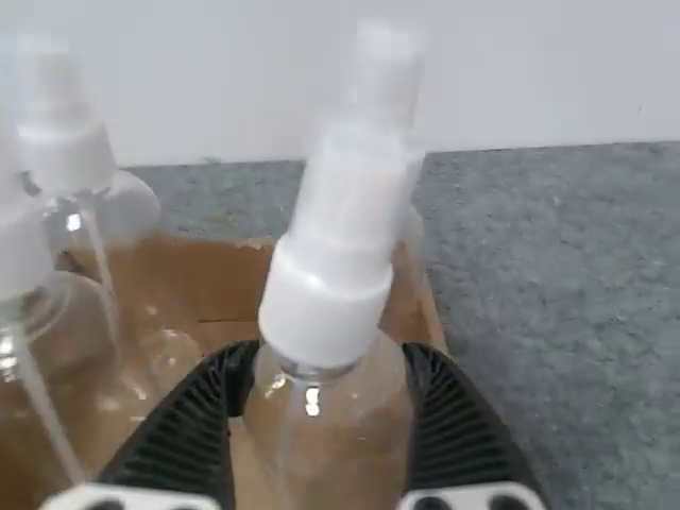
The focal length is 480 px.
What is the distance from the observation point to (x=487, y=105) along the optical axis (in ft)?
1.07

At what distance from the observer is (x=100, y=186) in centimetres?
14.4

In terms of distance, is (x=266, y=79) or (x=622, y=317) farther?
(x=266, y=79)

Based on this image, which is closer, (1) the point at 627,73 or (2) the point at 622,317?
(2) the point at 622,317

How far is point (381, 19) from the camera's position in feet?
0.93

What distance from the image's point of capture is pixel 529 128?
13.25 inches

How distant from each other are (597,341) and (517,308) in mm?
37

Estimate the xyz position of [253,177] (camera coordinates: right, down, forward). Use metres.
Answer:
(-0.064, -0.051, 0.317)

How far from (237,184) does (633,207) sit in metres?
0.24

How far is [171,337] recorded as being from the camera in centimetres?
21.8

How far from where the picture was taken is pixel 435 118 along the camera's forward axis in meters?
0.33

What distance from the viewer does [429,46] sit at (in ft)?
0.98

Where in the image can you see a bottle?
[319, 431]

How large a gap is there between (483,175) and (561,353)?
13.7cm

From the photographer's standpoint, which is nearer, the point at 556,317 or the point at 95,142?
the point at 95,142

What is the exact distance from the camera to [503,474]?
0.08 metres

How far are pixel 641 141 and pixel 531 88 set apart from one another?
94 millimetres

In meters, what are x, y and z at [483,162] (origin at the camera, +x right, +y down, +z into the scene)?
(0.091, -0.064, 0.326)
